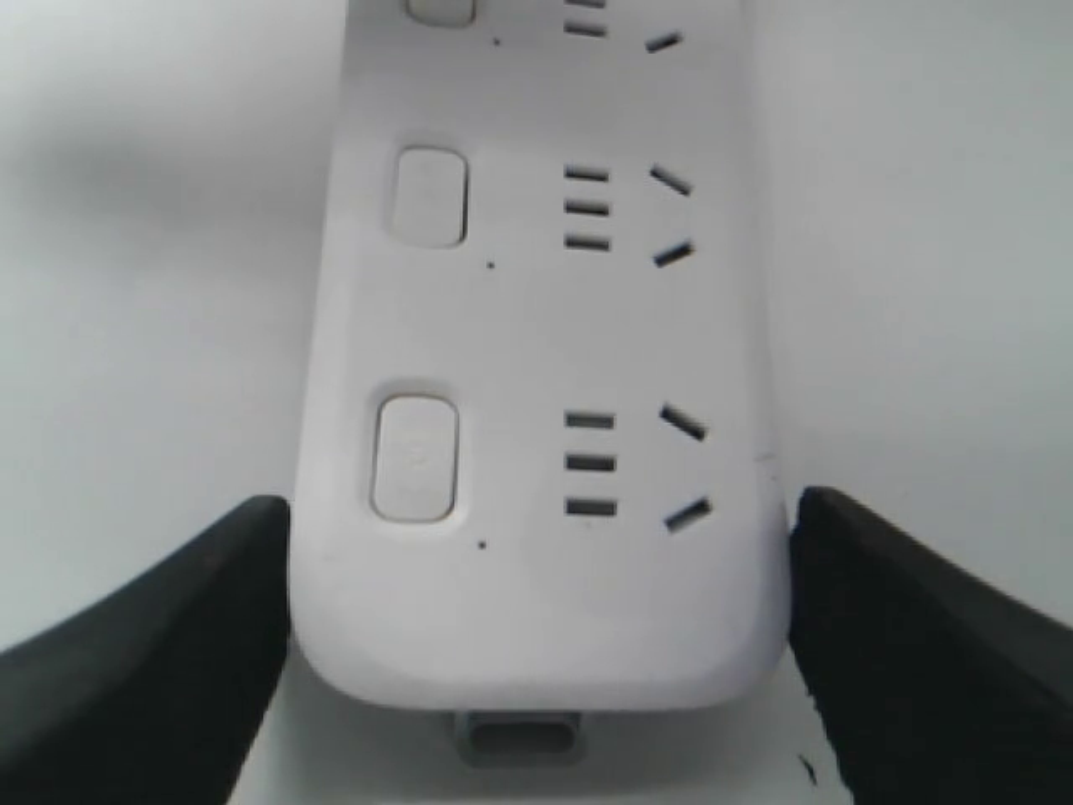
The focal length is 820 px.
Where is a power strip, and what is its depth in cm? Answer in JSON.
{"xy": [542, 520], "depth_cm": 11.5}
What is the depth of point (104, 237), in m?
0.15
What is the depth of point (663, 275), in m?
0.13
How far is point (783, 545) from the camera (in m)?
0.12
